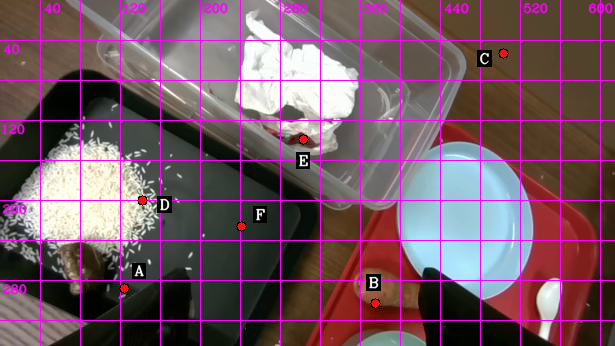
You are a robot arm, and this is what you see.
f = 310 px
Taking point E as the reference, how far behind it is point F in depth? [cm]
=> 5.6 cm
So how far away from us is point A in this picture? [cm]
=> 29.2 cm
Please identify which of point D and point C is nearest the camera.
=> point D
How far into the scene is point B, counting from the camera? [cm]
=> 31.2 cm
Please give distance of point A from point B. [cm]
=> 24.4 cm
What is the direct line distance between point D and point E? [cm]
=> 17.3 cm
